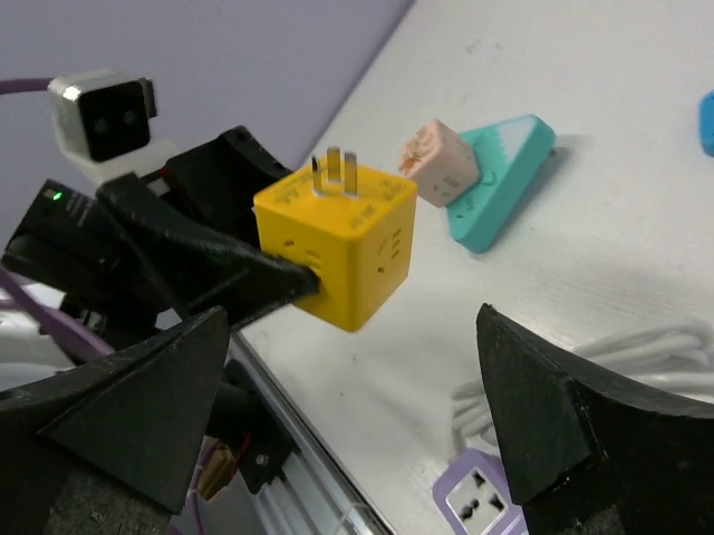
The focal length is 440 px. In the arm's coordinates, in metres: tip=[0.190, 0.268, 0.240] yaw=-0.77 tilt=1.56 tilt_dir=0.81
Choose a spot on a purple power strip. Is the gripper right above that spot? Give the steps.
Purple power strip: pixel (480, 470)
Spot straight below the gripper: (590, 462)
Offset right in the picture ≈ -0.063 m
Offset up in the picture ≈ -0.001 m
Picture right, in the arm's axes = (cos(yaw), sin(yaw)) = (cos(-0.77), sin(-0.77)) = (0.718, -0.696)
Picture up, in the arm's axes = (-sin(yaw), cos(yaw)) = (0.696, 0.718)
Move = offset right × picture right + offset up × picture up = -0.063 × (0.718, -0.696) + (-0.001) × (0.696, 0.718) = (-0.046, 0.043) m
Goal = tip + move = (0.190, 0.268) + (-0.046, 0.043) = (0.144, 0.311) m
Length of the move = √((-0.046)² + 0.043²) = 0.063 m
Lined up (within 0.02 m)? 0.063 ≥ 0.02, so no
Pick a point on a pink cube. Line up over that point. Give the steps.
Pink cube: pixel (437, 158)
Spot straight below the gripper: (590, 462)
Offset right in the picture ≈ -0.028 m
Offset up in the picture ≈ 0.249 m
Picture right, in the arm's axes = (cos(yaw), sin(yaw)) = (cos(-0.77), sin(-0.77)) = (0.718, -0.696)
Picture up, in the arm's axes = (-sin(yaw), cos(yaw)) = (0.696, 0.718)
Move = offset right × picture right + offset up × picture up = -0.028 × (0.718, -0.696) + 0.249 × (0.696, 0.718) = (0.153, 0.198) m
Goal = tip + move = (0.190, 0.268) + (0.153, 0.198) = (0.343, 0.466) m
Length of the move = √(0.153² + 0.198²) = 0.250 m
Lined up to begin with (within 0.02 m)? 0.250 ≥ 0.02, so no
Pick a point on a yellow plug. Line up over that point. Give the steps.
Yellow plug: pixel (338, 217)
Spot straight below the gripper: (590, 462)
Offset right in the picture ≈ -0.010 m
Offset up in the picture ≈ 0.057 m
Picture right, in the arm's axes = (cos(yaw), sin(yaw)) = (cos(-0.77), sin(-0.77)) = (0.718, -0.696)
Picture up, in the arm's axes = (-sin(yaw), cos(yaw)) = (0.696, 0.718)
Move = offset right × picture right + offset up × picture up = -0.010 × (0.718, -0.696) + 0.057 × (0.696, 0.718) = (0.032, 0.048) m
Goal = tip + move = (0.190, 0.268) + (0.032, 0.048) = (0.222, 0.316) m
Length of the move = √(0.032² + 0.048²) = 0.058 m
Lined up to begin with (within 0.02 m)? 0.058 ≥ 0.02, so no
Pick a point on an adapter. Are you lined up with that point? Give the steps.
Adapter: pixel (511, 149)
Spot straight below the gripper: (590, 462)
Offset right in the picture ≈ 0.026 m (as if seen from straight overhead; perspective puts the point's pixel left of the landing spot)
Offset up in the picture ≈ 0.259 m
Picture right, in the arm's axes = (cos(yaw), sin(yaw)) = (cos(-0.77), sin(-0.77)) = (0.718, -0.696)
Picture up, in the arm's axes = (-sin(yaw), cos(yaw)) = (0.696, 0.718)
Move = offset right × picture right + offset up × picture up = 0.026 × (0.718, -0.696) + 0.259 × (0.696, 0.718) = (0.199, 0.168) m
Goal = tip + move = (0.190, 0.268) + (0.199, 0.168) = (0.389, 0.436) m
Length of the move = √(0.199² + 0.168²) = 0.260 m
Lined up (within 0.02 m)? 0.260 ≥ 0.02, so no
